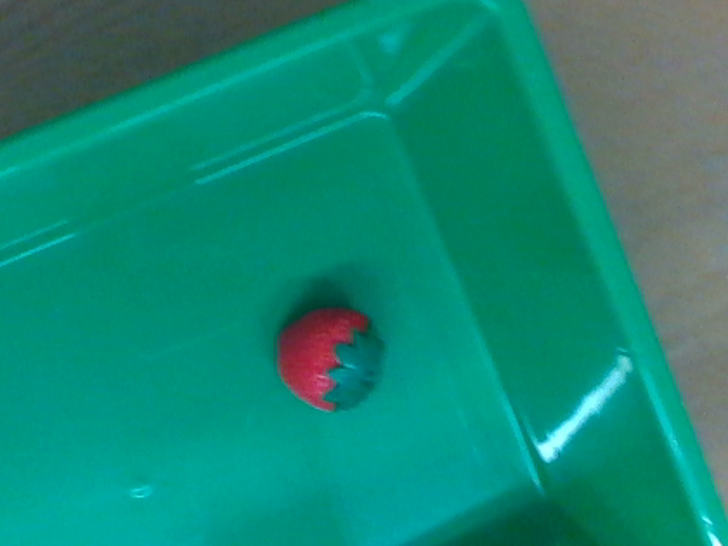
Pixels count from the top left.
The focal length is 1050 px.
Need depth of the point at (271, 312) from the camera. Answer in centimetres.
It's 30.7 cm away.
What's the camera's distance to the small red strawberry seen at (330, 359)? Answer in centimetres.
That's 29.4 cm.
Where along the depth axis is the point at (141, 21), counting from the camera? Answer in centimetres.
Roughly 30.6 cm from the viewpoint.
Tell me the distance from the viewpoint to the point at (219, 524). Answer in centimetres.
About 30.9 cm.
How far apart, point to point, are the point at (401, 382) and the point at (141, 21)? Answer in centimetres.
I'd say 12.9 cm.
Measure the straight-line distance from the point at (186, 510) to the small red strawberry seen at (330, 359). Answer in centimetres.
Looks like 6.4 cm.
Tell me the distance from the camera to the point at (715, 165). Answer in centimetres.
That's 31.6 cm.
